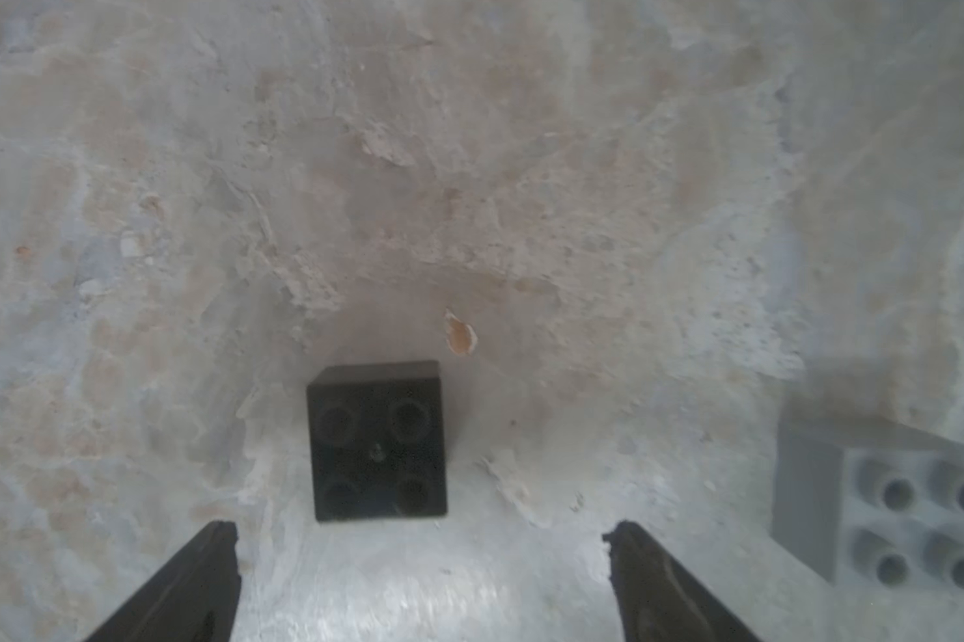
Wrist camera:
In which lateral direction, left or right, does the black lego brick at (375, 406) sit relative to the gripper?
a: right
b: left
b
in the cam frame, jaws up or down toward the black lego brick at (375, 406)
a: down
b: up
b
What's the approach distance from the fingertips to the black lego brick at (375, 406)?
1.9 cm
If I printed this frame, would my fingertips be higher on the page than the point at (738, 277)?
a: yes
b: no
b
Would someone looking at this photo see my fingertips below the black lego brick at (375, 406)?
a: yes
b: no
a
